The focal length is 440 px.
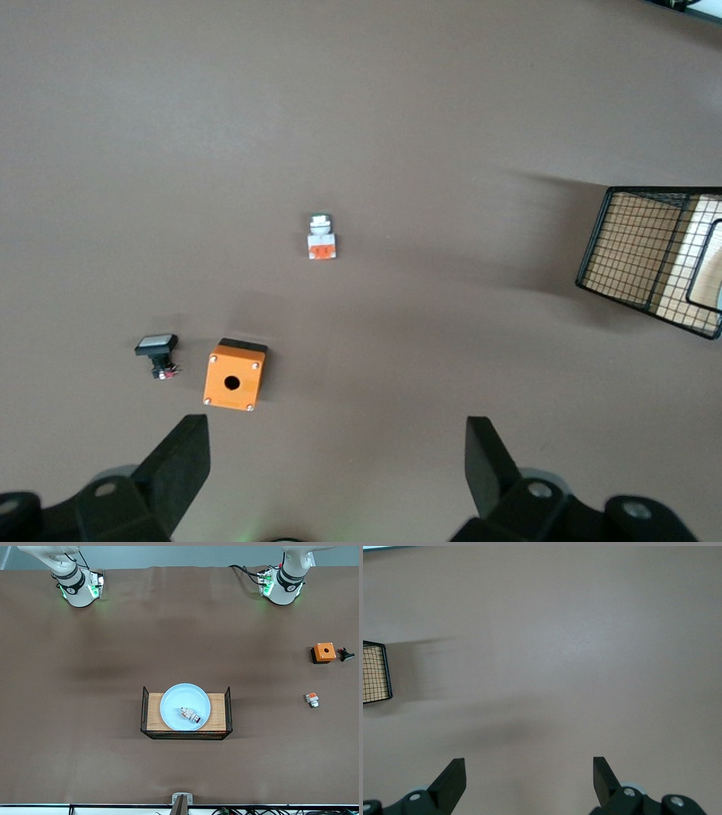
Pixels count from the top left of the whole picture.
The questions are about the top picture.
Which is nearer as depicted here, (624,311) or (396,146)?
(396,146)

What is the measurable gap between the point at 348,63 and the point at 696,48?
0.500 m

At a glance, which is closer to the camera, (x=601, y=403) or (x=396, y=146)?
(x=396, y=146)

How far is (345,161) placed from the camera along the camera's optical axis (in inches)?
24.40

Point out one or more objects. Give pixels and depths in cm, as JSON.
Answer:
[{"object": "orange box", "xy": [234, 377], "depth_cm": 61.4}]

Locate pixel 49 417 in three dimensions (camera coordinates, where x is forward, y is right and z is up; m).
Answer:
(0.663, -0.483, -0.216)

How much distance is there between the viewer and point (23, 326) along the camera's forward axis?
633 millimetres

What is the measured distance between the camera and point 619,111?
2.081ft

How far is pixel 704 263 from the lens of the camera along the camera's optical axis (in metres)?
0.522

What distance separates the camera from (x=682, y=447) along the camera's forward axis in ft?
2.498

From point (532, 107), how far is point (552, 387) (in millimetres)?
441

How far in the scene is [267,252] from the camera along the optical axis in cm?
63.8

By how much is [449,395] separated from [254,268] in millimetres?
367

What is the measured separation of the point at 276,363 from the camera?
0.674 meters

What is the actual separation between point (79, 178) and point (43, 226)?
8.6 centimetres

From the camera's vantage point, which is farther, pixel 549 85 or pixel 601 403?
pixel 601 403

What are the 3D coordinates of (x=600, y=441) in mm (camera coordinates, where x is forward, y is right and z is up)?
(746, 404, -286)

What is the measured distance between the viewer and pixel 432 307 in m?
0.674
